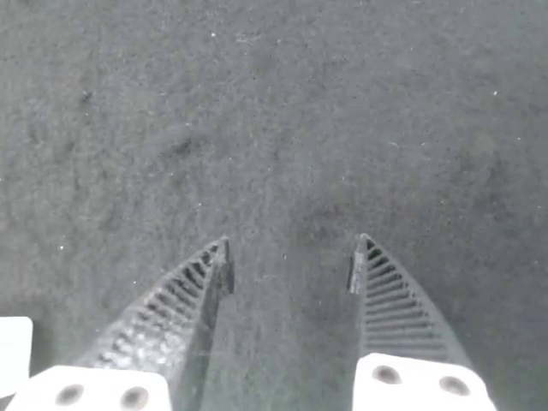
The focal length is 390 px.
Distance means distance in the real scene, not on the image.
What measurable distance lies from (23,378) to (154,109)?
0.407ft

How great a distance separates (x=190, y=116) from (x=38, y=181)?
0.077 metres

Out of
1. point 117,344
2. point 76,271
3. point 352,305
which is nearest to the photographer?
point 117,344

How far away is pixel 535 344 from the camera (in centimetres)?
13.5

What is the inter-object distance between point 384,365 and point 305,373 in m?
0.071

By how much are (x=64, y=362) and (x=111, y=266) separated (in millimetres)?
43

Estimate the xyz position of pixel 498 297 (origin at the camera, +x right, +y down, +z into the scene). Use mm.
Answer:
(82, 35, 140)

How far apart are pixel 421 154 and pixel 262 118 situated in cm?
6.7

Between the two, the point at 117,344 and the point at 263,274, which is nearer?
the point at 117,344

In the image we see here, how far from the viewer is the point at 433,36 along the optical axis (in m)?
0.162

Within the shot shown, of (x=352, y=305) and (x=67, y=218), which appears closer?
(x=352, y=305)

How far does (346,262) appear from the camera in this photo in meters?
0.150

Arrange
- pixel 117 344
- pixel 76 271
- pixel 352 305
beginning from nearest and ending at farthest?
1. pixel 117 344
2. pixel 352 305
3. pixel 76 271

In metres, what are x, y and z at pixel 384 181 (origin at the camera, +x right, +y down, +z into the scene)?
(0.045, -0.007, 0.154)

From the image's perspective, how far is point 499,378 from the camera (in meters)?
0.135

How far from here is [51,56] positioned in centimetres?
19.1

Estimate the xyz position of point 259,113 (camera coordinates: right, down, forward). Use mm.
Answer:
(-4, -37, 168)

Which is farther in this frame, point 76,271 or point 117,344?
point 76,271

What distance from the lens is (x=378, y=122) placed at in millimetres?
159

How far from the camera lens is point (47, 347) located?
0.165 metres

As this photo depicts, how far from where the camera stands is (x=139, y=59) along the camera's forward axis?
0.182 metres

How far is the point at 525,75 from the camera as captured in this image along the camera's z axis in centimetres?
15.2

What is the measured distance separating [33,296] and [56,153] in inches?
2.54
